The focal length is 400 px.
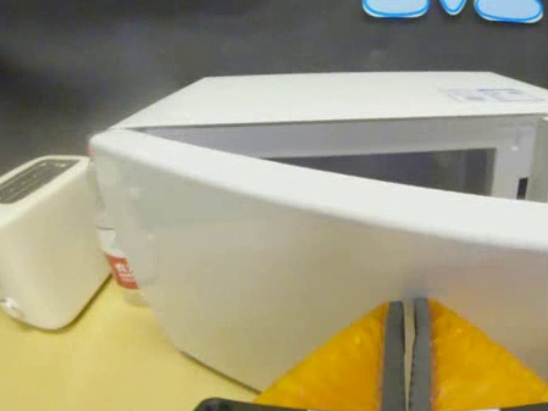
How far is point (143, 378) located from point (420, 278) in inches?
14.62

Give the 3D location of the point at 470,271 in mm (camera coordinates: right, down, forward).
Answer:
(72, 31, 134)

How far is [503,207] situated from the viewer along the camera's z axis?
132 millimetres

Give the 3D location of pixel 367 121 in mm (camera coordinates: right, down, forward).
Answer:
(66, -67, 263)

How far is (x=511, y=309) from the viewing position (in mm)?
133

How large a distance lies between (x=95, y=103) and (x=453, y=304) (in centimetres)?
68.7

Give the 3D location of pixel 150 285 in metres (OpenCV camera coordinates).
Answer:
(-0.106, 0.077, 0.310)

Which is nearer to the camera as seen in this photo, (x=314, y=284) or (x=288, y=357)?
(x=314, y=284)

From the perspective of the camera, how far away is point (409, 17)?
22.68 inches

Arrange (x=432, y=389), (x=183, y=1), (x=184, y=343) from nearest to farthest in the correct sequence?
(x=432, y=389) → (x=184, y=343) → (x=183, y=1)

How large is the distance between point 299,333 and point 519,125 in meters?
0.241

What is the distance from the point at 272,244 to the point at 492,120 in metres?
0.203

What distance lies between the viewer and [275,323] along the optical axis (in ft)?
0.746

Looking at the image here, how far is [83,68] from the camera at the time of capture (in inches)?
24.35

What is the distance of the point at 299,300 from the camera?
0.199 meters

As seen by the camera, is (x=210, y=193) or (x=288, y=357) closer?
(x=210, y=193)

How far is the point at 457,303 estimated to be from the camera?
0.477 ft

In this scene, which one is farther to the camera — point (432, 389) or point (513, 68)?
point (513, 68)

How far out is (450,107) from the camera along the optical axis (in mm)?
276

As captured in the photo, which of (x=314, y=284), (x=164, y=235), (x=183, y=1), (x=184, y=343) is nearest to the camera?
(x=314, y=284)

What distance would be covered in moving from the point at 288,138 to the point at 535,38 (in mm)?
641

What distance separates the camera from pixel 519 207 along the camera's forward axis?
0.422ft
